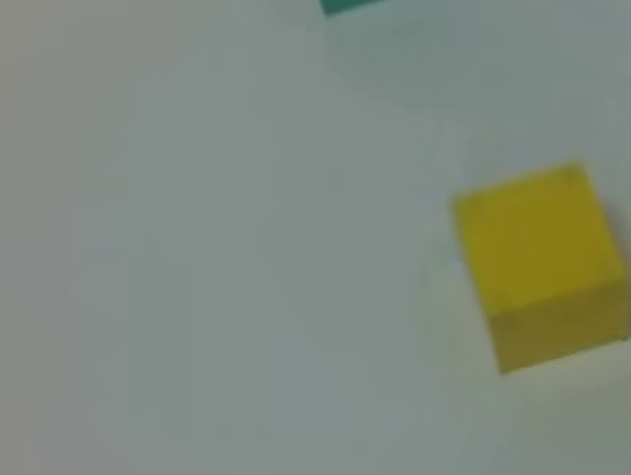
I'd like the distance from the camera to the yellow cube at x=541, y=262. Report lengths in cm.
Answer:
roughly 35.7 centimeters
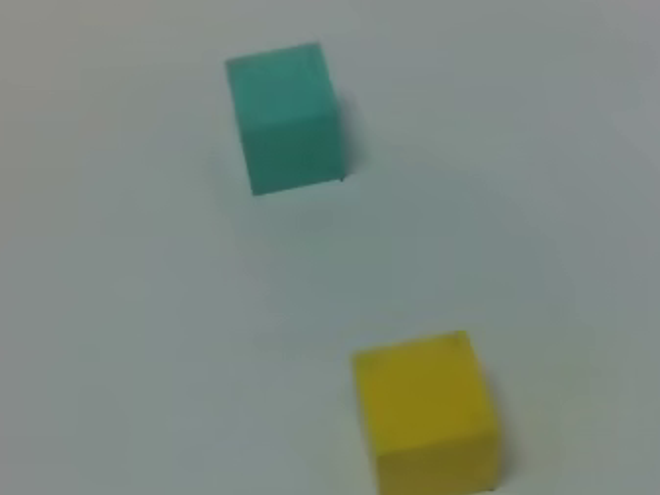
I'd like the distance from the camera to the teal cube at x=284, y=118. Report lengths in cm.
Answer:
roughly 46.5 centimeters
